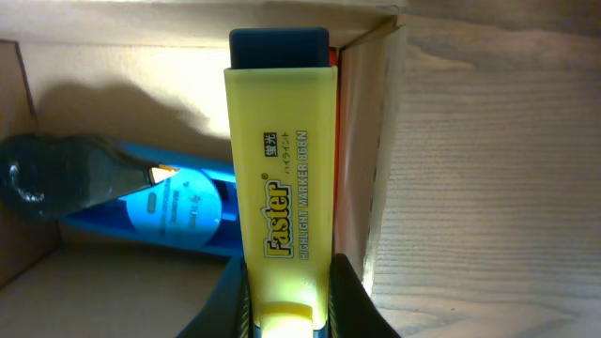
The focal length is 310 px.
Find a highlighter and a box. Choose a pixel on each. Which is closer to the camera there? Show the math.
Highlighter: at (280, 75), depth ~ 6.2 cm
Box: at (114, 65), depth ~ 17.4 cm
Compare the depths: 6.2 < 17.4
Closer to the camera: highlighter
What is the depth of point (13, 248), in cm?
17.3
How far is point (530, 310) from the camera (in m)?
0.227
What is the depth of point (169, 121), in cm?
18.4
